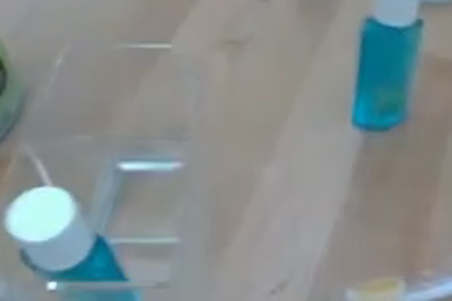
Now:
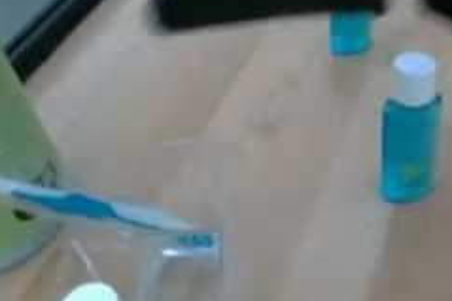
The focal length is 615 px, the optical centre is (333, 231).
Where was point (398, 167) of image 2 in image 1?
[372, 92]
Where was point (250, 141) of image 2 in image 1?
[217, 55]
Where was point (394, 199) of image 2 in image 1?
[365, 126]
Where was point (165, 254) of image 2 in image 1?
[123, 168]
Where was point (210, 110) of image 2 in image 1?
[176, 20]
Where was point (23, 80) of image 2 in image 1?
out of view
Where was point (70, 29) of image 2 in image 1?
out of view
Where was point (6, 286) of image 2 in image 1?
out of view
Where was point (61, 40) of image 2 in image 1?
out of view
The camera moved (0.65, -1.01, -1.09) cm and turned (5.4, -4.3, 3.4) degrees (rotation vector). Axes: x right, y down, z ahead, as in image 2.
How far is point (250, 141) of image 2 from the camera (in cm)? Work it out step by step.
Same point in image 1: (217, 55)
Lens distortion: small
Corrected for the turn = (217, 55) rotated by (-5.4, 4.3, -3.4) degrees = (258, 123)
Shift in y = 123 − 141 = -18 px
Pixels from centre = 123 − 231 = -108 px
Depth = (focal length × move down − pixels from centre × move ahead) ÷ shift = (615 × (-1.01) − (-108) × (-1.09)) ÷ (-18) = (-621.15 − 117.72) ÷ (-18) = -738.87 ÷ (-18) = 41.0 cm
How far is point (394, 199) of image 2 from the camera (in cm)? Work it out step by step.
Same point in image 1: (365, 126)
Lens distortion: small
Corrected for the turn = (365, 126) rotated by (-5.4, 4.3, -3.4) degrees = (406, 181)
Shift in y = 181 − 199 = -18 px
Pixels from centre = 181 − 231 = -50 px
Depth = (focal length × move down − pixels from centre × move ahead) ÷ shift = (615 × (-1.01) − (-50) × (-1.09)) ÷ (-18) = (-621.15 − 54.5) ÷ (-18) = -675.65 ÷ (-18) = 37.5 cm
